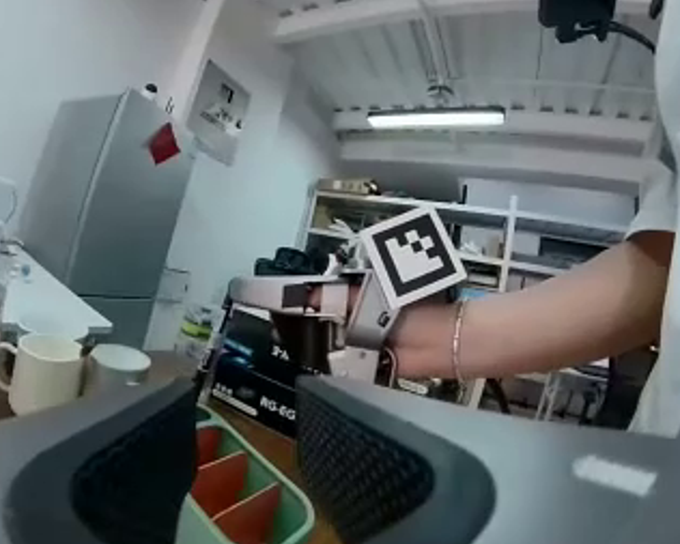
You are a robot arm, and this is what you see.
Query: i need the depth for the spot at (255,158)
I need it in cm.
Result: 247 cm
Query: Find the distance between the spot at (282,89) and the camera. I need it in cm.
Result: 263 cm
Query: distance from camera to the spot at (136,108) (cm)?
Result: 101 cm
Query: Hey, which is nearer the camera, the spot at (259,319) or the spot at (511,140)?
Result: the spot at (259,319)
